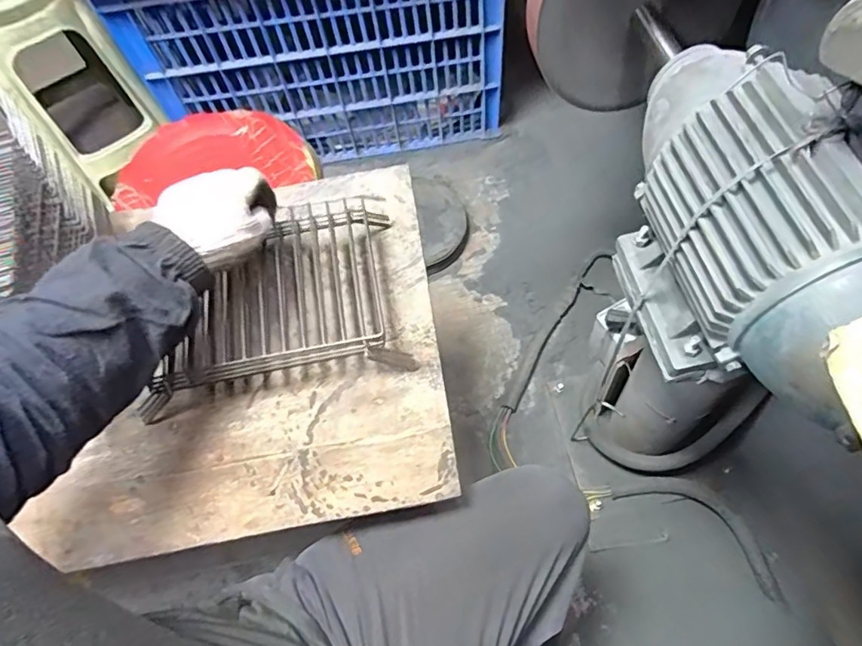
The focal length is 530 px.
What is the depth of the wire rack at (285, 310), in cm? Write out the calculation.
Edges: (138, 407), (388, 337)
Physical size ~ 29.6 cm
Size in the image = sqrt((388 - 138)**2 + (407 - 337)**2) = 260 px
Distance = focal length * physical size / size in the image = 530 * 29.6 / 260 = 60.3 cm
